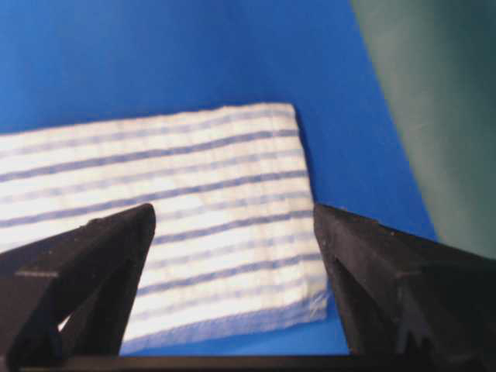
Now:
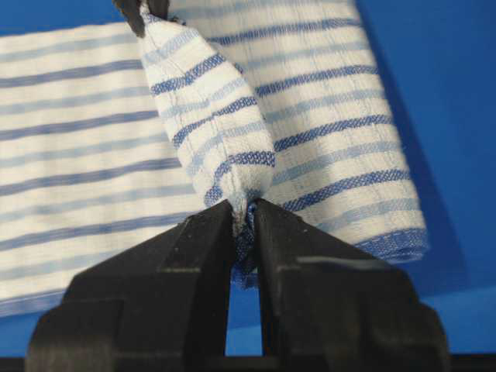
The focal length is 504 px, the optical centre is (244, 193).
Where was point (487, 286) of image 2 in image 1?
out of view
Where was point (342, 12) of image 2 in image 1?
[40, 161]
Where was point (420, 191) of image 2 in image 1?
hidden
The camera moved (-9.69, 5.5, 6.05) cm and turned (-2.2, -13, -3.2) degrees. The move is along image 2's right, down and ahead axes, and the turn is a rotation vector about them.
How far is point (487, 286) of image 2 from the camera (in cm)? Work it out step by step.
In image 1: out of view, so can't triangulate
Depth by eye ≈ 21.5 cm
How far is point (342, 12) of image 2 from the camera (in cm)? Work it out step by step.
In image 1: (40, 161)
Lens distortion: small
Without the rotation = (40, 161) rotated by (2.2, 13, 3.2) degrees = (166, 136)
Parallax in x = 166 - 342 = -176 px
Pixels from centre = 166 - 244 = -78 px
Depth = (focal length × move right - pixels from centre × move ahead) / parallax = (504 × (-9.69) - (-78) × 6.05) / (-176) = (-4883.76 - (-471.9)) / (-176) = -4411.86 / (-176) = 25.1 cm
